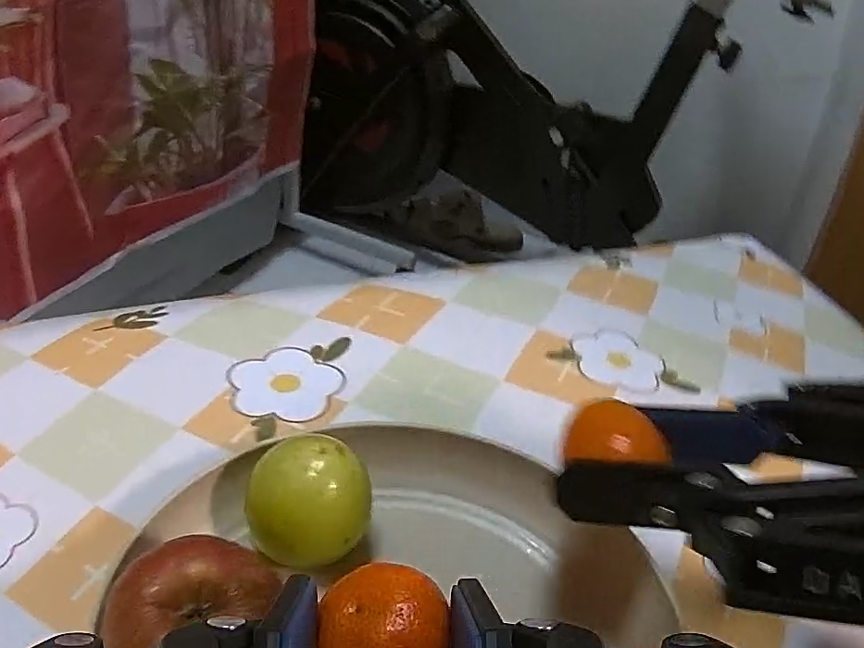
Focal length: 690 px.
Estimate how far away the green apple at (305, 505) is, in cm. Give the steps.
Real span: about 4.4 cm
Opposite edges: (243, 498), (372, 513)
Span in pixels = sqrt((372 - 243)^2 + (513 - 498)^2) = 130 px
Distance from the camera = focal length * real span / span in pixels = 690 * 4.4 / 130 = 23.4 cm
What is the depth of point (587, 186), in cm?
108.1
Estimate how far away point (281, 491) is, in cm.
22.8
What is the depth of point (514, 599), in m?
0.246
